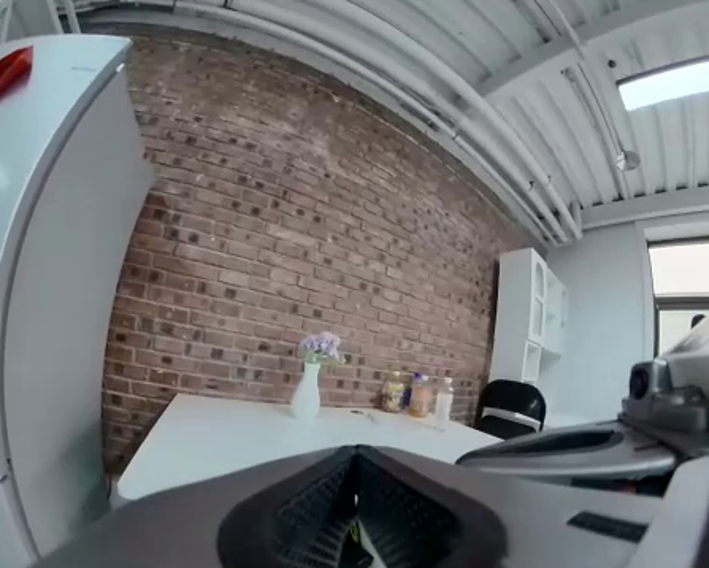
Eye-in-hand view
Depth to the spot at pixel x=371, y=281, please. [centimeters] 117.4 centimeters
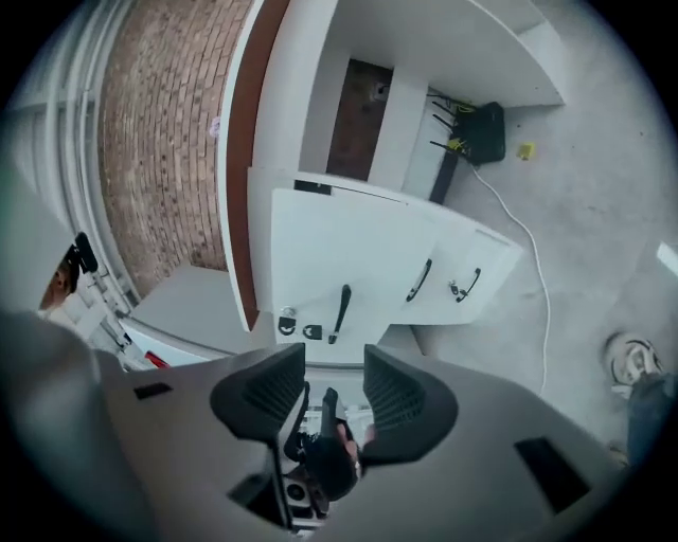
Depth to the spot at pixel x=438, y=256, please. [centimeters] 30.6 centimeters
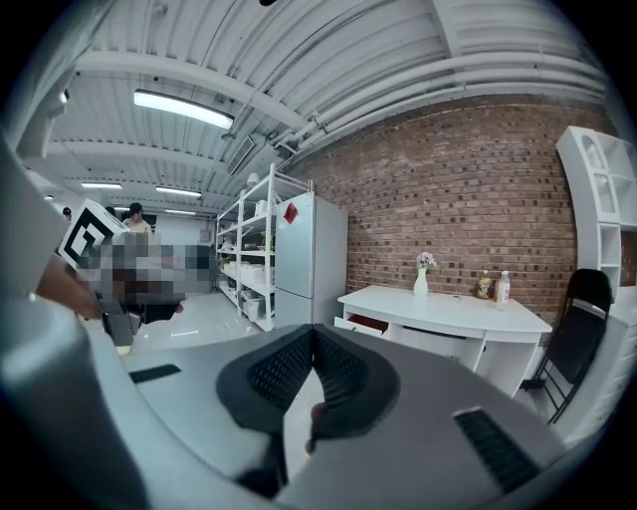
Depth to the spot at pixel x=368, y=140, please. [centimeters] 142.9 centimeters
